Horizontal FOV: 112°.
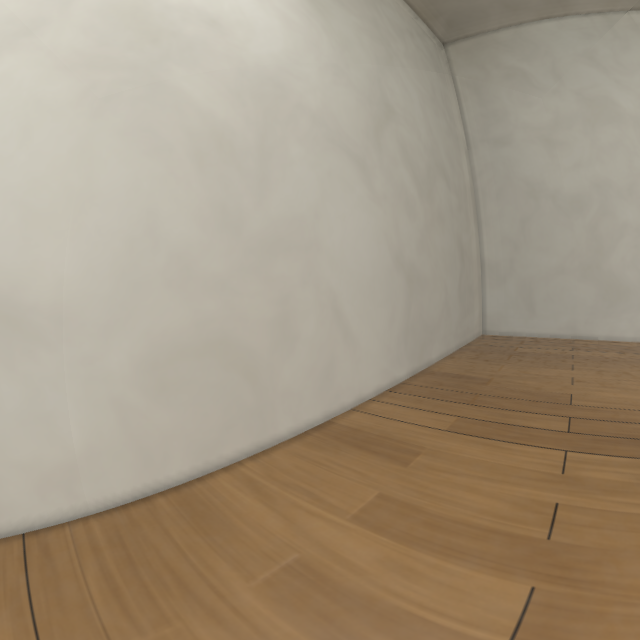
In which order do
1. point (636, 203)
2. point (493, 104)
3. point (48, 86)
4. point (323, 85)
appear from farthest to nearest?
point (493, 104)
point (636, 203)
point (323, 85)
point (48, 86)

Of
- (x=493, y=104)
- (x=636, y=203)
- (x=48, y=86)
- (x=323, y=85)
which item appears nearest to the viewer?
(x=48, y=86)

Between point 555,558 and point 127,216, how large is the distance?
1123mm

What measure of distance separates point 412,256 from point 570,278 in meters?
1.54

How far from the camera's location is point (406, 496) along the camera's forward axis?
2.185 ft

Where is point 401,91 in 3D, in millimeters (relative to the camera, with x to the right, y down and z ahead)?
(480, -1345, 1562)

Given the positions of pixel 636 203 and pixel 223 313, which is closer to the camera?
pixel 223 313

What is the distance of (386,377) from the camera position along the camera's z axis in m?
1.44

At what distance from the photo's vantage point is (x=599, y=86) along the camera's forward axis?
1457 mm

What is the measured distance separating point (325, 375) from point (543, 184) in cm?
236.2

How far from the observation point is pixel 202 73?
28.37 inches

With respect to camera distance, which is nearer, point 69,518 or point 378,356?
point 69,518

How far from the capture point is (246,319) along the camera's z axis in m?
0.90

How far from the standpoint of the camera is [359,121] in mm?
1260

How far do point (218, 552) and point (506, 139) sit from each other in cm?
313.7

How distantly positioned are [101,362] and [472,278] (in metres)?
2.46

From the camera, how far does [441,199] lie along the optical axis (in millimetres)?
1902

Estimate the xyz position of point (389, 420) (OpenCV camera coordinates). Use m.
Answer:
(0.248, 0.358, 1.113)

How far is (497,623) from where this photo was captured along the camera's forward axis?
28.1 cm

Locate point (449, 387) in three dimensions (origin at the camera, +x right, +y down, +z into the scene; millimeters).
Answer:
(590, 307, 1392)

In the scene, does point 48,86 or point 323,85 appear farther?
point 323,85

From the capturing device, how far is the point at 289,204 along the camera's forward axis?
3.262 feet

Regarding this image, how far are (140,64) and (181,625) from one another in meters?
1.20
